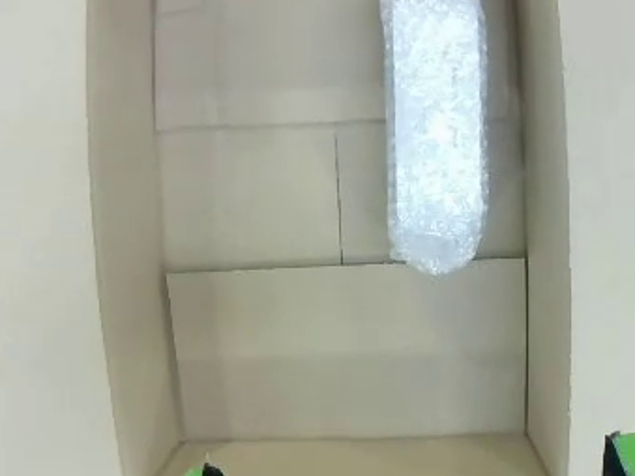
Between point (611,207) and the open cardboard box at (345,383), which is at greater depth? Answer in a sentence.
Of point (611,207) and the open cardboard box at (345,383), the one sitting further away is the open cardboard box at (345,383).

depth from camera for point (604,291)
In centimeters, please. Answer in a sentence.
Seen from the camera, point (604,291) lies at a depth of 33.0 cm.

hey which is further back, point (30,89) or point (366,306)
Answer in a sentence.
Seen from the camera, of point (30,89) and point (366,306) the further one is point (366,306).

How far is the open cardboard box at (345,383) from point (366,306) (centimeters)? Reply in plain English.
Straight-line distance, the open cardboard box at (345,383) to point (366,306): 5.6 cm.

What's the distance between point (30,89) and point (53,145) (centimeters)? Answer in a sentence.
The distance of point (30,89) from point (53,145) is about 3.4 cm.

